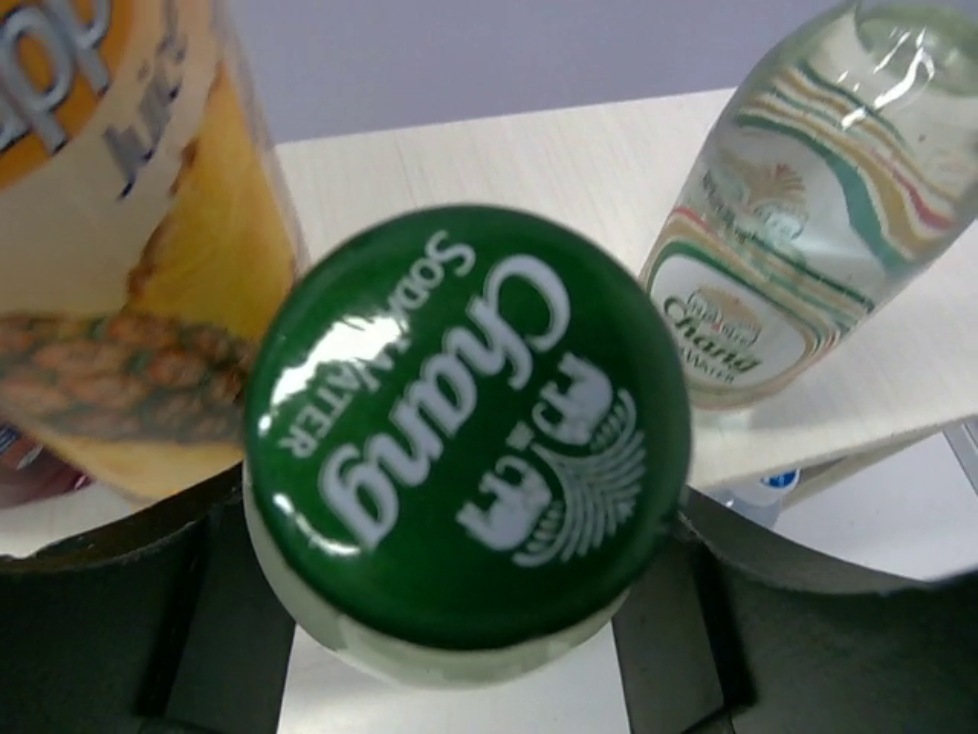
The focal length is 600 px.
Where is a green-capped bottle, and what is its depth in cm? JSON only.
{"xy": [466, 412], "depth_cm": 8.2}
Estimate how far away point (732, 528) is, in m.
0.086
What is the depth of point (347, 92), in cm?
38.1
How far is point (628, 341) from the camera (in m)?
0.090
